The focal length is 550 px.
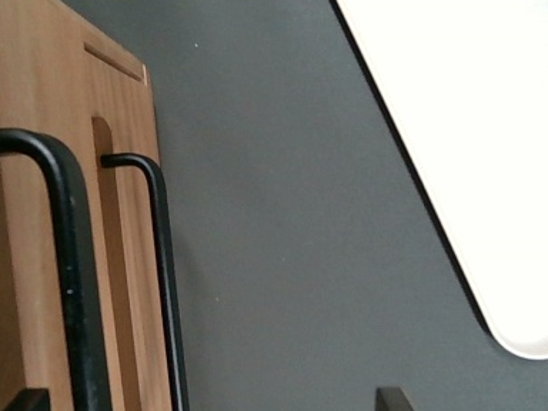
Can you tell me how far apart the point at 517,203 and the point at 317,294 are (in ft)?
0.52

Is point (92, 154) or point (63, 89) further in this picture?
point (92, 154)

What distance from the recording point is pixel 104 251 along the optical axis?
0.27 meters

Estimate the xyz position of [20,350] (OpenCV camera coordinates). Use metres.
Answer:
(-0.084, 0.048, 0.177)

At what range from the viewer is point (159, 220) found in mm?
299

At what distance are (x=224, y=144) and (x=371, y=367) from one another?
201mm

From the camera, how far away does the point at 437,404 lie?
0.41 meters

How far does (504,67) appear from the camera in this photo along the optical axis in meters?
0.40

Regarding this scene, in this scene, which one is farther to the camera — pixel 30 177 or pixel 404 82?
pixel 404 82

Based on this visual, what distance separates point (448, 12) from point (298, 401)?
30.8 cm

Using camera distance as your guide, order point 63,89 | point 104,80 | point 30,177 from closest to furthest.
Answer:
point 30,177, point 63,89, point 104,80

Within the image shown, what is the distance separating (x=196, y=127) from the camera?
0.42 meters

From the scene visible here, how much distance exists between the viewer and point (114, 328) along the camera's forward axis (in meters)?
0.27

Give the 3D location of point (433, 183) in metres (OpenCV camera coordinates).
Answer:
(0.114, -0.016, 0.405)

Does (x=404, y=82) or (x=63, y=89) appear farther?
(x=404, y=82)

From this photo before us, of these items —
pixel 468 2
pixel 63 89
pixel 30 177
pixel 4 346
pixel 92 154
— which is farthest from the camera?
pixel 468 2

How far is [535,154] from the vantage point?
0.40m

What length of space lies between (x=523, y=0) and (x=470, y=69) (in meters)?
0.06

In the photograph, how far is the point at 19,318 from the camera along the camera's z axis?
0.590ft

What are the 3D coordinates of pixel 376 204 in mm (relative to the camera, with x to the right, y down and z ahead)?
(74, 0, 410)

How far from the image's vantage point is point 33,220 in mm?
198

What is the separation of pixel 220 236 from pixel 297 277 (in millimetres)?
66
